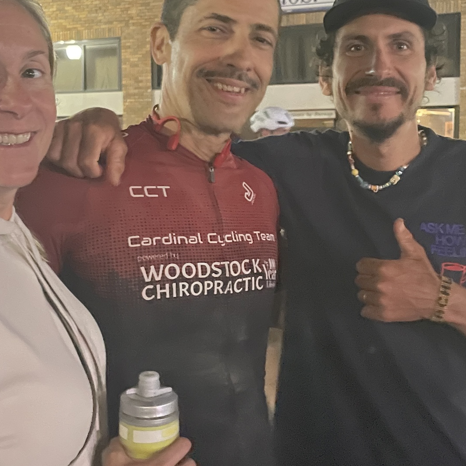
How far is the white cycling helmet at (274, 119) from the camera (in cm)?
509.8
